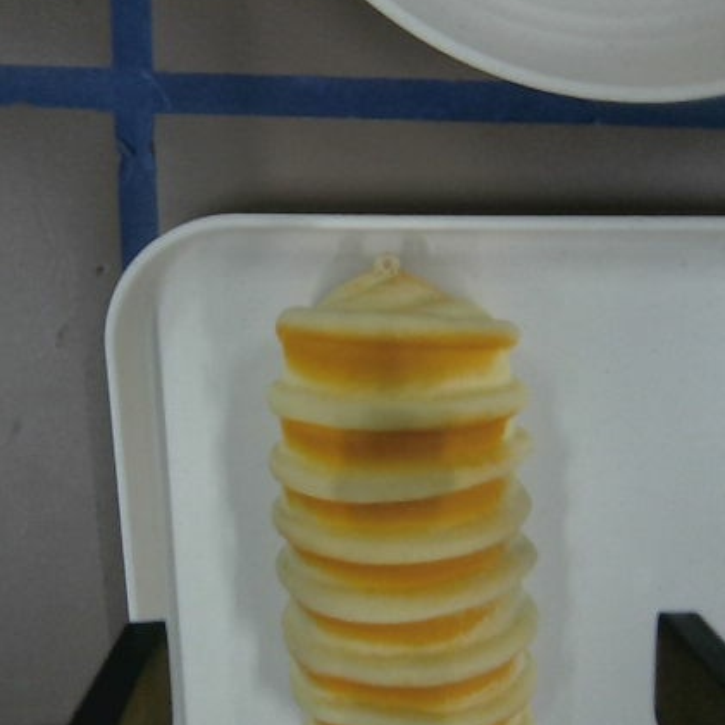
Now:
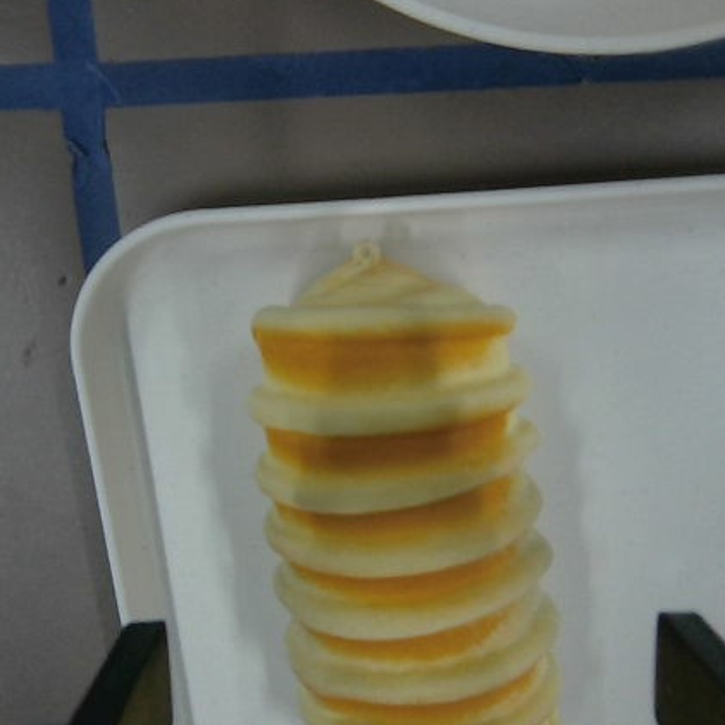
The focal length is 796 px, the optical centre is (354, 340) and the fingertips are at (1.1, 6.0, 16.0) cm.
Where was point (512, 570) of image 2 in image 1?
[500, 567]
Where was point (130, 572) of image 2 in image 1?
[140, 549]
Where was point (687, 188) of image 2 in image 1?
[684, 226]
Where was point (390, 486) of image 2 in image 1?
[395, 479]
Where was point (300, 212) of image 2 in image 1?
[328, 223]
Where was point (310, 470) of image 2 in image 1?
[322, 460]
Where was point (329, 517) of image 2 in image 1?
[336, 504]
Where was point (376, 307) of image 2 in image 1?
[393, 314]
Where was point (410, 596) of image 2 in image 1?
[405, 583]
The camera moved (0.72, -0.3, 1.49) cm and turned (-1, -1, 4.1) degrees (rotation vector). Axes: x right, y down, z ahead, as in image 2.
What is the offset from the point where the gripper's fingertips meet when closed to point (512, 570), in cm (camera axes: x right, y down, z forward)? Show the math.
Match in image 1: (500, 567)
Lens distortion: small
Without the rotation = (500, 567) rotated by (1, 1, -4.1) degrees = (529, 541)
Disparity in y = 541 − 570 = -29 px
Pixels from centre = 541 − 340 = 201 px
Depth = (focal length × move down − pixels from centre × move ahead) / disparity = (796 × (-0.3) − 201 × 1.49) / (-29) = (-238.8 − 299.49) / (-29) = -538.29 / (-29) = 18.6 cm
Right of the camera = (x − centre x) × depth / focal length = (512 − 354) × 18.6 / 796 = 3.7 cm
Down from the camera = (y − centre y) × depth / focal length = (570 − 340) × 18.6 / 796 = 5.4 cm
From the fingertips = (right, down, depth) − fingertips = (3.7, 5.4, 18.6) − (1.1, 6.0, 16.0) = (2.6, -0.6, 2.6) cm
Would closing now pinch that exact spot? no
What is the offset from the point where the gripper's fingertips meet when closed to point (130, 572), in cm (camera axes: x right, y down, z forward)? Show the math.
Match in image 1: (140, 549)
Lens distortion: small
Without the rotation = (140, 549) rotated by (1, 1, -4.1) degrees = (171, 547)
Disparity in x = 171 − 130 = 41 px
Pixels from centre = 171 − 354 = -183 px
Depth = (focal length × move right − pixels from centre × move ahead) / disparity = (796 × 0.72 − (-183) × 1.49) / 41 = (573.12 − (-272.67)) / 41 = 845.79 / 41 = 20.6 cm
Right of the camera = (x − centre x) × depth / focal length = (130 − 354) × 20.6 / 796 = -5.8 cm
Down from the camera = (y − centre y) × depth / focal length = (572 − 340) × 20.6 / 796 = 6.0 cm
From the fingertips = (right, down, depth) − fingertips = (-5.8, 6.0, 20.6) − (1.1, 6.0, 16.0) = (-6.9, 0.0, 4.6) cm
Would closing now pinch that exact spot? no
